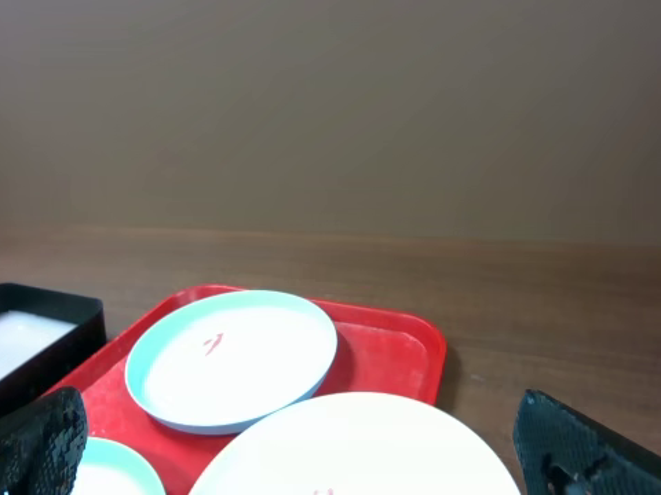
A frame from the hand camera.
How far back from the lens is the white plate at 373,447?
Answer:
The white plate at 373,447 lies at roughly 11.4 inches from the camera.
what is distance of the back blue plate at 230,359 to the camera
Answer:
The estimated depth of the back blue plate at 230,359 from the camera is 15.7 inches.
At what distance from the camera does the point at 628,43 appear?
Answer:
Looking through the camera, the point at 628,43 is about 18.7 inches away.
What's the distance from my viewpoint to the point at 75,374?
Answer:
The range from the camera to the point at 75,374 is 14.8 inches.
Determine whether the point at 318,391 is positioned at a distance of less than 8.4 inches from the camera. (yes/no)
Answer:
No.
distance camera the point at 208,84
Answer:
The point at 208,84 sits 23.6 inches from the camera.
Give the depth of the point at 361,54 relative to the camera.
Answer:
From the viewpoint of this photo, the point at 361,54 is 21.2 inches away.
